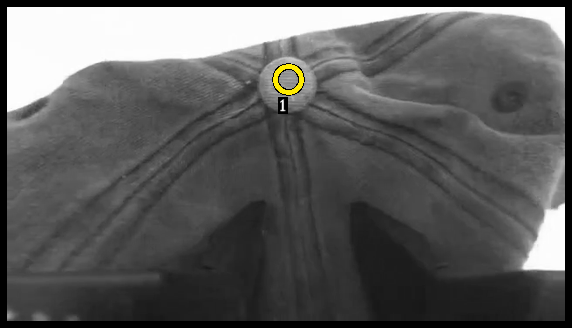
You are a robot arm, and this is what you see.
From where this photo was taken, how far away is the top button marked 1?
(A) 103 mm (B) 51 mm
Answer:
A
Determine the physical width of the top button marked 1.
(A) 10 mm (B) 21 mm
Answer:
B
